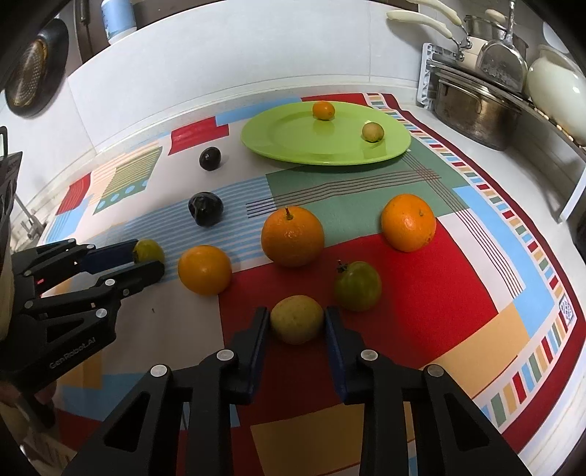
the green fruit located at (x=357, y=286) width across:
1.1 inches
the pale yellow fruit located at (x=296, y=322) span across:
1.1 inches
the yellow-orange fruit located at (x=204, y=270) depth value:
4.9 inches
